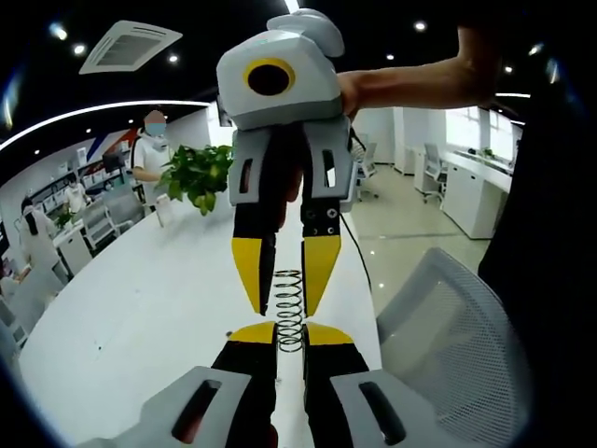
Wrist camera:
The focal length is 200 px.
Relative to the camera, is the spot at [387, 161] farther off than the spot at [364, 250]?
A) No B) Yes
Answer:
B)
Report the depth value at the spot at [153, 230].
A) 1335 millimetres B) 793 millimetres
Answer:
B)
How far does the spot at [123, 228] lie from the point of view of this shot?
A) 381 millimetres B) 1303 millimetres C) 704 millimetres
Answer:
B)
